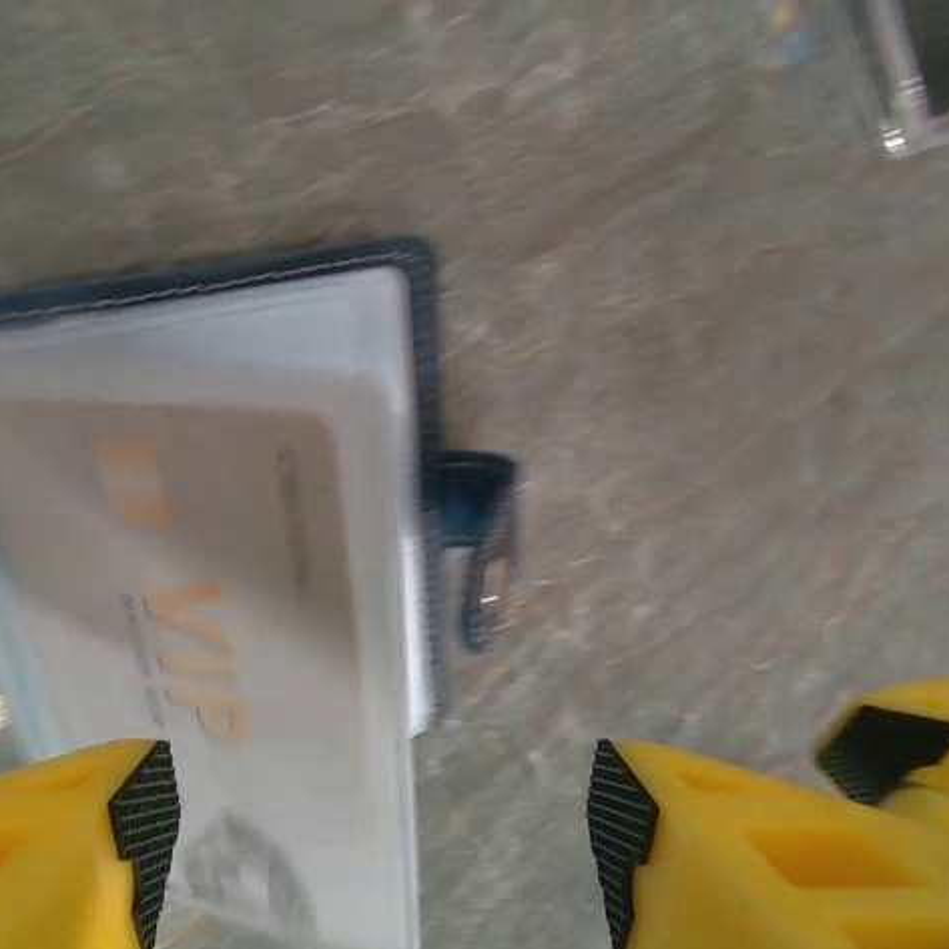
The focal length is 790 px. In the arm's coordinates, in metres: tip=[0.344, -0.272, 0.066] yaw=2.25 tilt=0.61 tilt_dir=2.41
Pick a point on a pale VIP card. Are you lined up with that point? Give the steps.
Pale VIP card: pixel (171, 602)
Going straight down, the gripper lands at: (202, 594)
Error right in the image ≈ -0.014 m
Error up in the image ≈ 0.016 m
Image right, in the arm's axes = (cos(yaw), sin(yaw)) = (cos(2.25), sin(2.25)) = (-0.628, 0.778)
Image up, in the arm's axes = (-sin(yaw), cos(yaw)) = (-0.778, -0.628)
Move = error right × image right + error up × image up = -0.014 × (-0.628, 0.778) + 0.016 × (-0.778, -0.628) = (-0.004, -0.021) m
Target = tip + move = (0.344, -0.272) + (-0.004, -0.021) = (0.340, -0.293) m
Distance to move = √((-0.004)² + (-0.021)²) = 0.021 m
Lined up (within 0.02 m)? 0.021 ≥ 0.02, so no
